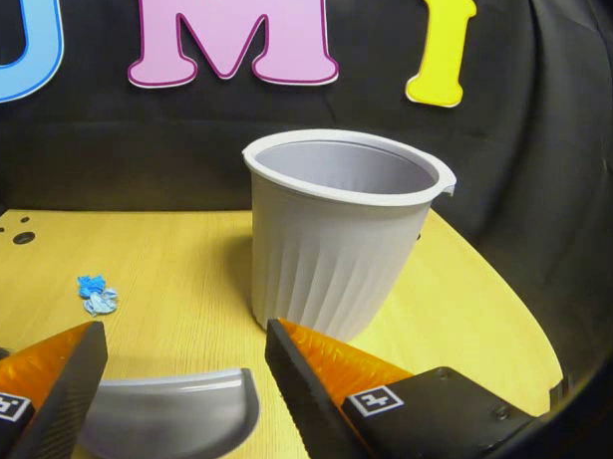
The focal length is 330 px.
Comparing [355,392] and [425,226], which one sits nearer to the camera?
[355,392]

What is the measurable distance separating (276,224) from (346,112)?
374 millimetres

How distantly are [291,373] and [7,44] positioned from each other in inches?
26.81

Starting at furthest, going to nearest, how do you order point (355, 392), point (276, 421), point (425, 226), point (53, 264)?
point (425, 226) > point (53, 264) > point (276, 421) > point (355, 392)

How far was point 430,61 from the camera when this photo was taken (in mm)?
529

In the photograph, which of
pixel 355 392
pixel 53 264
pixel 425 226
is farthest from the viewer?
pixel 425 226

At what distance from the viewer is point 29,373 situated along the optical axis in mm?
70

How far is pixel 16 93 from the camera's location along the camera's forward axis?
0.348 meters

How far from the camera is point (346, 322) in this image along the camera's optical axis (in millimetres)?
348

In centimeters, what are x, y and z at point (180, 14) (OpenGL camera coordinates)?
(-16.7, 39.5, -37.5)

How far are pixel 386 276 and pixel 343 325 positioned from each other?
0.265 feet

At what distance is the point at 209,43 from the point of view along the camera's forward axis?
42.4 cm

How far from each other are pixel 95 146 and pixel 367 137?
0.495 metres

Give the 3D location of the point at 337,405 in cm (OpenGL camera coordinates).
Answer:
(1.7, -6.3, -8.9)

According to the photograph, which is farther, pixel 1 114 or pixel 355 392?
pixel 1 114

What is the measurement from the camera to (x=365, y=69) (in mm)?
518

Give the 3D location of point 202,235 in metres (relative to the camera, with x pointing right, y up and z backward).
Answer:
(-0.200, -0.015, -0.596)

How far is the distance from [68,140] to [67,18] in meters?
0.283

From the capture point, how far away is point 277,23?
428mm

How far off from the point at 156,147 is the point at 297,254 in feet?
1.326

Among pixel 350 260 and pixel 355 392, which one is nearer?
pixel 355 392

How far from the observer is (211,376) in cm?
32.2

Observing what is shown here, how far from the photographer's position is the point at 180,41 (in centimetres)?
40.9
